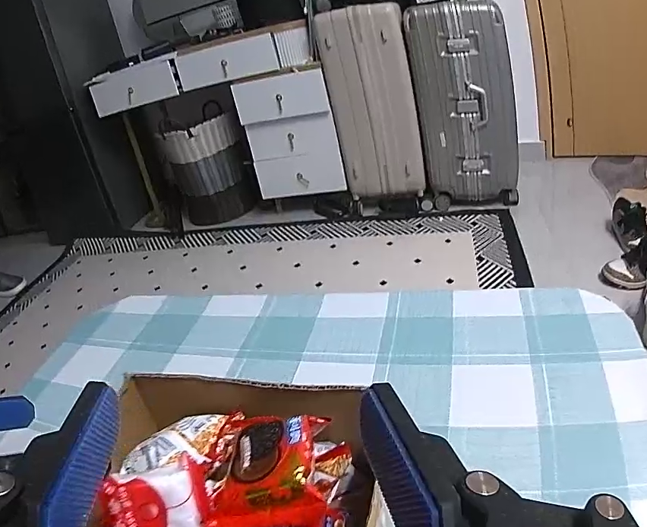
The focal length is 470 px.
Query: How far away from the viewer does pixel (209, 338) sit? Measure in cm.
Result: 52 centimeters.
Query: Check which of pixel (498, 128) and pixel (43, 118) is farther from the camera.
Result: Pixel (43, 118).
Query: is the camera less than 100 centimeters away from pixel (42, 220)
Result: No.
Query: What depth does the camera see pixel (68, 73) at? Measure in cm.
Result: 169 centimeters.
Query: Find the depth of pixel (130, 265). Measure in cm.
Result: 179 centimeters.
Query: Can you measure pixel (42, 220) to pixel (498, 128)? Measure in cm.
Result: 219 centimeters.
